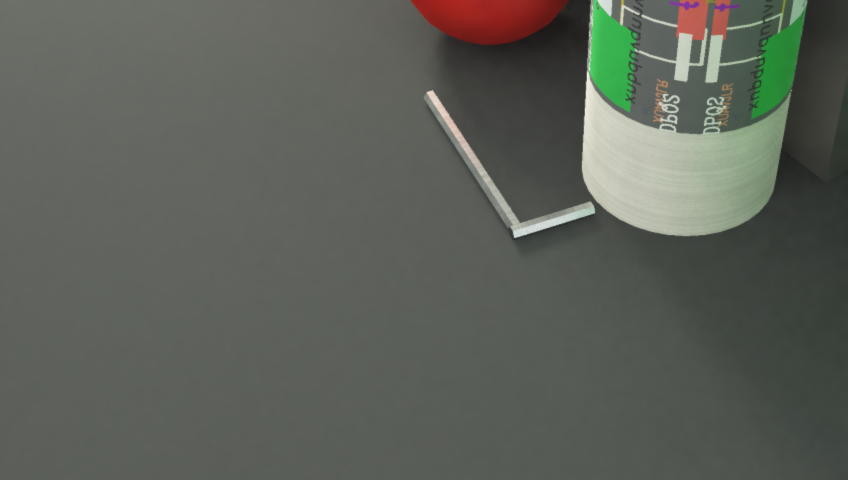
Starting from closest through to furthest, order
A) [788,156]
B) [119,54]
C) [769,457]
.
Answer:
[769,457]
[788,156]
[119,54]

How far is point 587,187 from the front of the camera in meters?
0.474

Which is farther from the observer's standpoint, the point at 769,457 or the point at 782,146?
the point at 782,146

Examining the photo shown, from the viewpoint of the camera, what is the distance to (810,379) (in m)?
0.416

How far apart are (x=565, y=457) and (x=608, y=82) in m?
0.109

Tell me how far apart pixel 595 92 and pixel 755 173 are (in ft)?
0.173

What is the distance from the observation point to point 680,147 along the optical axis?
433 millimetres

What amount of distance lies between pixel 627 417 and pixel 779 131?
10.1 centimetres

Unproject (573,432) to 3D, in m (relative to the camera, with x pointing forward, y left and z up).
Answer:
(0.406, -0.040, -0.051)

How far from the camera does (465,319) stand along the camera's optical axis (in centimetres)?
43.6

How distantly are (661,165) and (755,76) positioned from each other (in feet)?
0.127

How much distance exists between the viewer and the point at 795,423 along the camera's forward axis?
40.6 centimetres

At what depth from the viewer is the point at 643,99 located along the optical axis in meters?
0.427

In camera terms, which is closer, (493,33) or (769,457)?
(769,457)

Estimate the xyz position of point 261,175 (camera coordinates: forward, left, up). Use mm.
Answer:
(482, 51, 20)

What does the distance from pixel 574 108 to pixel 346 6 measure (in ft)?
0.320

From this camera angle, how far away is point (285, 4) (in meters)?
0.547

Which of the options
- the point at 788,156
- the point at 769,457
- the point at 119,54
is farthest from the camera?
the point at 119,54

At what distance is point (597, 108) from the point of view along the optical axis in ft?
1.467

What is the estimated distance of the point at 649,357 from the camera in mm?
424

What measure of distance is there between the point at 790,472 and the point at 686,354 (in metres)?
0.046

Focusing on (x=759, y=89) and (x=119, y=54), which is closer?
(x=759, y=89)

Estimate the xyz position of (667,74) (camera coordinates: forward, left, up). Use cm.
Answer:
(41.7, -6.6, 4.5)
